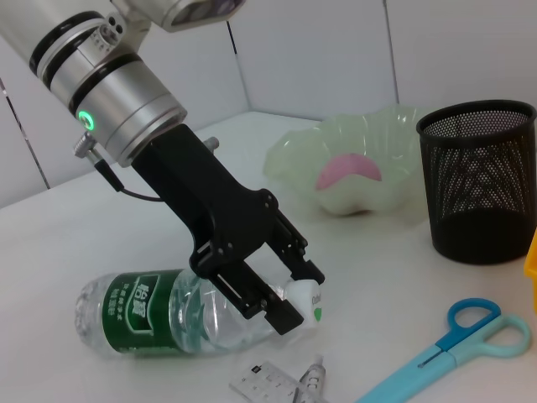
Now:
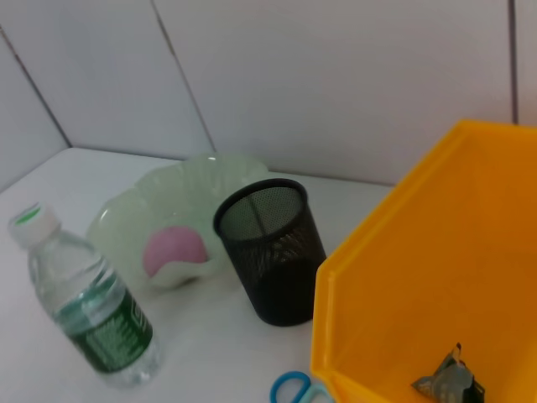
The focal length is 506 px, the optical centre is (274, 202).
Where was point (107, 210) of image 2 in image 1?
[289, 140]
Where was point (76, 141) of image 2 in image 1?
[257, 106]
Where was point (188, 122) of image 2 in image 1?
[380, 82]
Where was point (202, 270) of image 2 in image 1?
[378, 195]
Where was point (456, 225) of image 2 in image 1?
out of view
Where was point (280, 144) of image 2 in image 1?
hidden
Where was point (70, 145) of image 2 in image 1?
[250, 109]
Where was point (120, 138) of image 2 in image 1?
[302, 102]
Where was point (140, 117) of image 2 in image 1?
[330, 77]
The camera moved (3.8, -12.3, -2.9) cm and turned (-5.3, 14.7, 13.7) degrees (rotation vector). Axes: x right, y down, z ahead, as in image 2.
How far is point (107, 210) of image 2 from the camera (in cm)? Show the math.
Match in image 1: (289, 140)
Lens distortion: small
Without the rotation = (289, 140) rotated by (5.3, -14.7, -13.7) degrees = (136, 104)
Parallax in y = 104 - 210 = -106 px
Pixels from centre = 104 - 202 = -98 px
Depth = (focal length * move down - pixels from centre * move ahead) / parallax = (506 * (-12.3) - (-98) * (-2.9)) / (-106) = (-6223.8 - 284.2) / (-106) = -6508 / (-106) = 61.4 cm
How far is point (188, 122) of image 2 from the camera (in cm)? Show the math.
Match in image 1: (380, 82)
Lens distortion: small
Without the rotation = (380, 82) rotated by (5.3, -14.7, -13.7) degrees = (213, 27)
Parallax in y = 27 - 122 = -95 px
Pixels from centre = 27 - 202 = -175 px
Depth = (focal length * move down - pixels from centre * move ahead) / parallax = (506 * (-12.3) - (-175) * (-2.9)) / (-95) = (-6223.8 - 507.5) / (-95) = -6731.3 / (-95) = 70.9 cm
